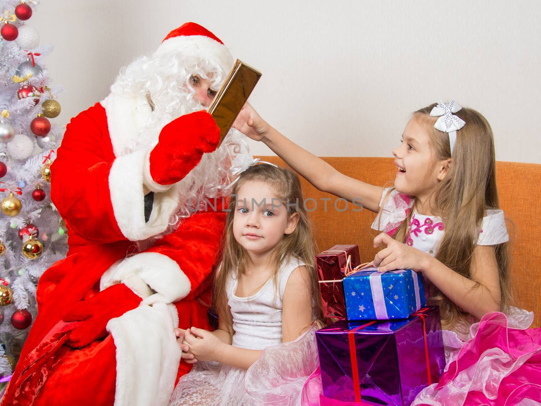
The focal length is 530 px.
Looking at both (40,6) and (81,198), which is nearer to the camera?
(81,198)

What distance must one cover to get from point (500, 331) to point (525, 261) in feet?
1.34

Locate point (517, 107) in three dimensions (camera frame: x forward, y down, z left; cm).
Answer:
(216, -39, -101)

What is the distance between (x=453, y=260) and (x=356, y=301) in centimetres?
37

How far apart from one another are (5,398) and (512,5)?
7.24 feet

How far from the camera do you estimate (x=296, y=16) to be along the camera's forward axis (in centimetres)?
255

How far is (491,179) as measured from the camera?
153cm

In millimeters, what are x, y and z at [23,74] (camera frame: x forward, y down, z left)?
(2265, -547, 1051)

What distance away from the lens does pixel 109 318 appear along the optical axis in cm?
142

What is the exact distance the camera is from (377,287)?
4.05ft

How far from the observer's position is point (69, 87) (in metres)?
3.30

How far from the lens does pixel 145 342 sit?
4.54 feet

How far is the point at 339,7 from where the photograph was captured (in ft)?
8.03

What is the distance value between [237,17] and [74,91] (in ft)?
3.98

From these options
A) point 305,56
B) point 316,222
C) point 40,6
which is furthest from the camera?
point 40,6

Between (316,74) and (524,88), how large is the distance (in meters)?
0.92

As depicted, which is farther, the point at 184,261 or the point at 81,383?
the point at 184,261

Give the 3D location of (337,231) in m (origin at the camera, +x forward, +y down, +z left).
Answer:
(1.99, 0.11, -0.25)

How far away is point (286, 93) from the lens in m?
2.66

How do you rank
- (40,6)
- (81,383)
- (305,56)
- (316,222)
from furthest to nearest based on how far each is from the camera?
(40,6), (305,56), (316,222), (81,383)

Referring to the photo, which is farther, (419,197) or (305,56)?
(305,56)

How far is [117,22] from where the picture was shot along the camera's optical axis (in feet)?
10.1

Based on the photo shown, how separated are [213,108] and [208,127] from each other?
0.22ft
